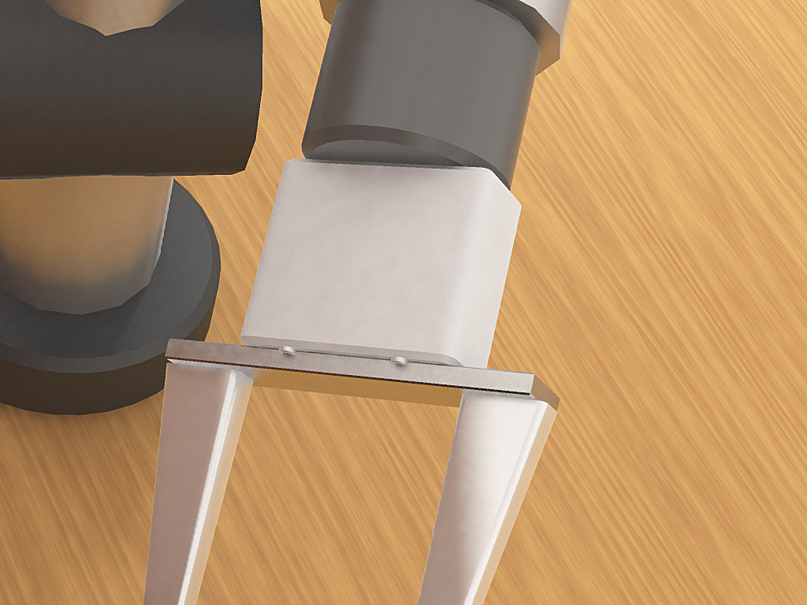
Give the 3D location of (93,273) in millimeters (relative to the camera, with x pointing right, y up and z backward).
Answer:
(-117, 11, -771)

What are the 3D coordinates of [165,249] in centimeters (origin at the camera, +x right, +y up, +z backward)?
(-9.5, 2.1, -81.8)

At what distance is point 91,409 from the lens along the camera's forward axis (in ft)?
2.61

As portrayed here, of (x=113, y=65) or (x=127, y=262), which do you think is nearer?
(x=113, y=65)

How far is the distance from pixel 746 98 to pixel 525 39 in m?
0.46

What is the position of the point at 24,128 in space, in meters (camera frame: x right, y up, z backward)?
(-0.127, 0.059, -0.688)

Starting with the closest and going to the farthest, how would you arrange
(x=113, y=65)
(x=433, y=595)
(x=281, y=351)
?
(x=433, y=595), (x=281, y=351), (x=113, y=65)

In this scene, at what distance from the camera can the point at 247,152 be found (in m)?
0.72

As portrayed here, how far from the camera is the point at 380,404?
2.741 ft

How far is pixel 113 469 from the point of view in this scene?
31.03 inches

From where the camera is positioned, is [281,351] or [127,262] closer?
[281,351]

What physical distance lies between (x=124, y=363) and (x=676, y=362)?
0.25 metres

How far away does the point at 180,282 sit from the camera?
809mm

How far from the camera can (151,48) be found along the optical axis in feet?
2.26

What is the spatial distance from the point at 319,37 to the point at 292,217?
41.5cm

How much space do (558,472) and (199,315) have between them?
0.523 feet

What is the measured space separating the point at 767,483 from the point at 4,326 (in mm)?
319

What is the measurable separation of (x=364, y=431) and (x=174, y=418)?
263 millimetres

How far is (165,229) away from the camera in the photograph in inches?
32.46

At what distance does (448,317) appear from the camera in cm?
53.4

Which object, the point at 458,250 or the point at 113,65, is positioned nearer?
the point at 458,250

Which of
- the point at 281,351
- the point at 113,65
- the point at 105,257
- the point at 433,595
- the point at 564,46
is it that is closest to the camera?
the point at 433,595

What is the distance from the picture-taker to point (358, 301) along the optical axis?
0.55 meters
